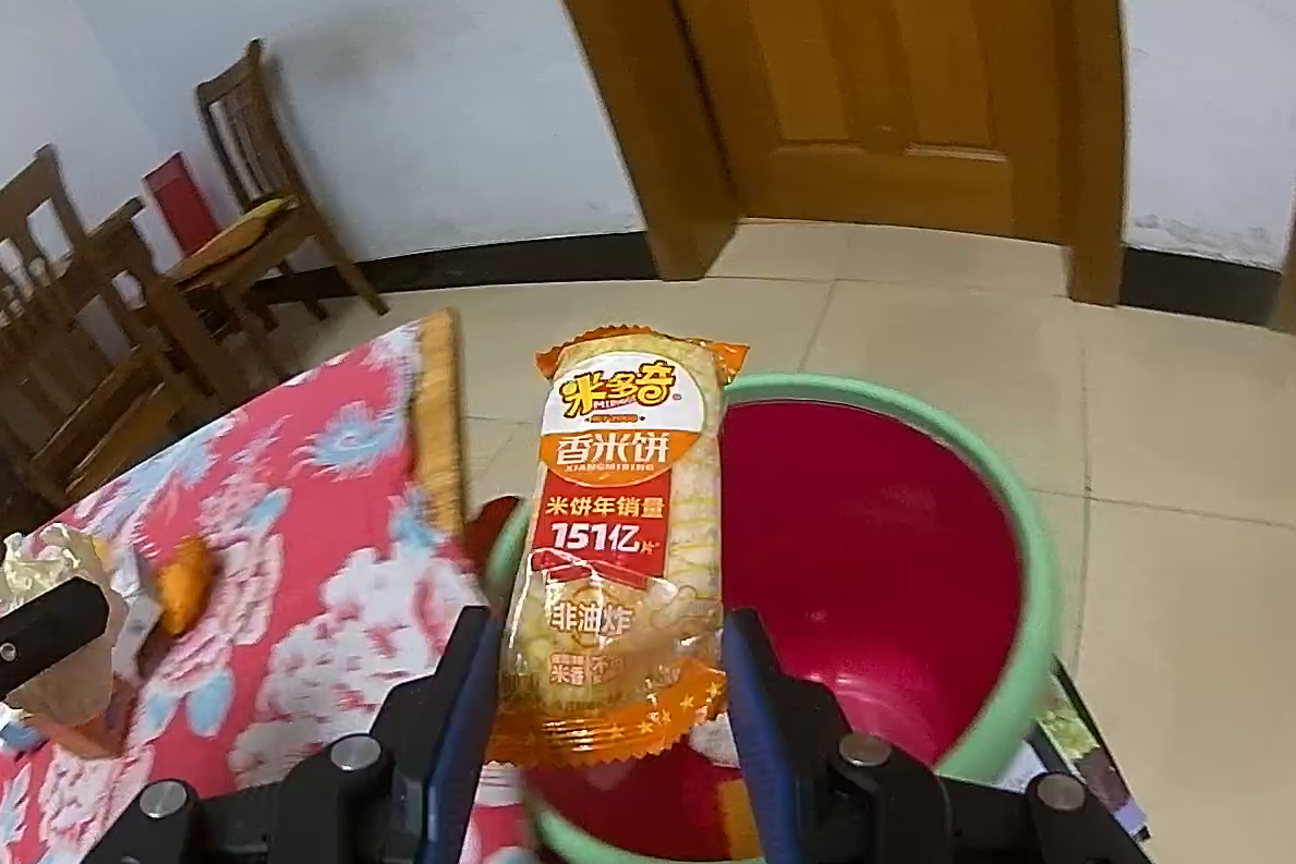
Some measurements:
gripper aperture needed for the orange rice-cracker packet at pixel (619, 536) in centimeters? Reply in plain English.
The orange rice-cracker packet at pixel (619, 536): about 4 centimeters.
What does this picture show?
A gripper with two dark jaws holds a wrapped snack near a red-lined tub with a pale green rim, in a room with a tiled floor.
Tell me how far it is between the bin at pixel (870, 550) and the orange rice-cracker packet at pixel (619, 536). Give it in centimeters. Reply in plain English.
Around 28 centimeters, point to point.
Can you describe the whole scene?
A black and blue gripper is holding a clear and orange snack packet with Chinese writing, partly over a tub that is red inside with a light green rim. To the left is a surface covered by a red floral cloth with a few items on it, and wooden chairs stand behind it. A brown wooden door and white walls are in the background.
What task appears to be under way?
The gripper seems to be moving a snack packet into or out of the tub.
